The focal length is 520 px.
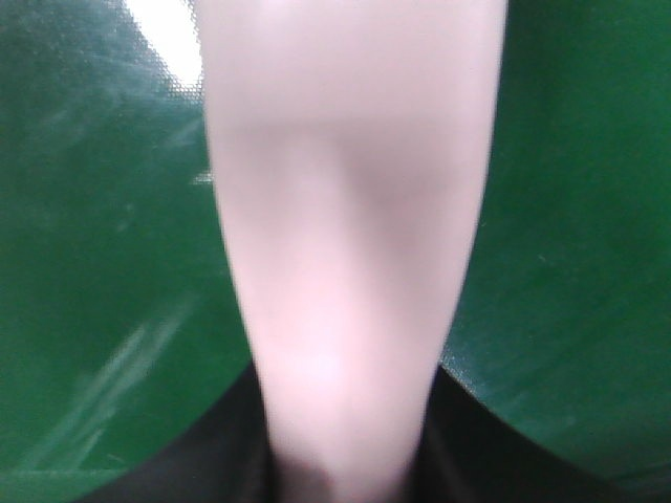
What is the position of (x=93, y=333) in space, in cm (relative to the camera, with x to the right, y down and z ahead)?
(-8.5, 3.6, 18.2)

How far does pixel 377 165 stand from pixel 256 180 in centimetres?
1.9

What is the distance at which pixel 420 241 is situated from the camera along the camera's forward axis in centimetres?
8.1

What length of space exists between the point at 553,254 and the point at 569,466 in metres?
0.12

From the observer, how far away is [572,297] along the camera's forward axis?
181mm

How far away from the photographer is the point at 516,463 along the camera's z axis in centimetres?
6.7

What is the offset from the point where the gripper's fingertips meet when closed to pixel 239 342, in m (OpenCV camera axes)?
(-0.035, 0.009, 0.065)

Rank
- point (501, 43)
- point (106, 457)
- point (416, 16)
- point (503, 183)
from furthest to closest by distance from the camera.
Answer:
point (106, 457)
point (503, 183)
point (501, 43)
point (416, 16)

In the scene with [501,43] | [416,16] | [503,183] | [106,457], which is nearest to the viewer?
[416,16]

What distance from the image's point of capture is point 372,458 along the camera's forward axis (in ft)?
0.28

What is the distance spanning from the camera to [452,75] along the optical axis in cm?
7.5

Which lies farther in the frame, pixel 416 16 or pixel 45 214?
pixel 45 214

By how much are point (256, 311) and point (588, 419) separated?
0.17 m

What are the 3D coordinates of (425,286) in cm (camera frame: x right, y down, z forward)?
(1.4, 0.9, 8.4)

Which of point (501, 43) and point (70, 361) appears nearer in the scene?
point (501, 43)

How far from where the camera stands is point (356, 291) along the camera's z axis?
0.08 meters

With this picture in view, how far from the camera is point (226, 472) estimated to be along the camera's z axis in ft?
0.21

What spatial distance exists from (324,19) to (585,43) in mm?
116

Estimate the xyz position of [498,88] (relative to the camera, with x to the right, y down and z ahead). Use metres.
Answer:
(0.048, -0.043, 0.156)

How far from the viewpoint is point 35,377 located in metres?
0.19

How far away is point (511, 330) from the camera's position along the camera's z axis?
18.6 cm

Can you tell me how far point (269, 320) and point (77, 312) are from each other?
0.408 ft

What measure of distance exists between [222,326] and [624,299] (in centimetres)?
14.0

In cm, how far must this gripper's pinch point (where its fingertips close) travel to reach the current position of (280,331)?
4.0

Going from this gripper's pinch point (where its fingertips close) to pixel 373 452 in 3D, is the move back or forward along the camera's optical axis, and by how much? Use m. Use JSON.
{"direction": "back", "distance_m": 0.036}

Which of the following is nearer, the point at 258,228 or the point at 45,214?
the point at 258,228

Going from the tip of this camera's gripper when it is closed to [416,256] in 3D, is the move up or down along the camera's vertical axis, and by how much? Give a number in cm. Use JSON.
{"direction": "up", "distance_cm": 2.6}
